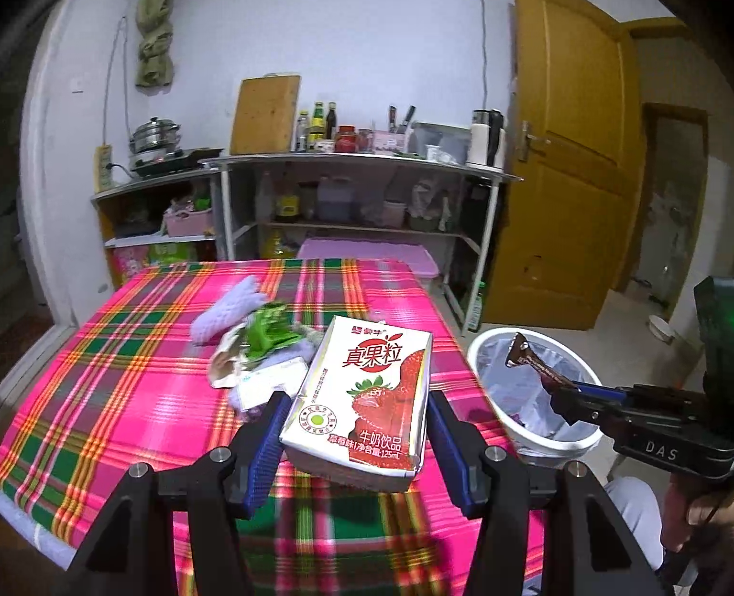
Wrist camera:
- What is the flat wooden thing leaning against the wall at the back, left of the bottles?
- A wooden cutting board
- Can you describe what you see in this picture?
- My gripper holds a white and red drink carton with strawberries on it over a table with a pink plaid cloth, with a lined bin and another gripper holding a brown wrapper on the right, and a cluttered shelf and a wooden door behind.
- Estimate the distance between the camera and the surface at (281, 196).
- about 125.9 cm
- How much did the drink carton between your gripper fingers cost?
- I can't tell what it cost from the photo.
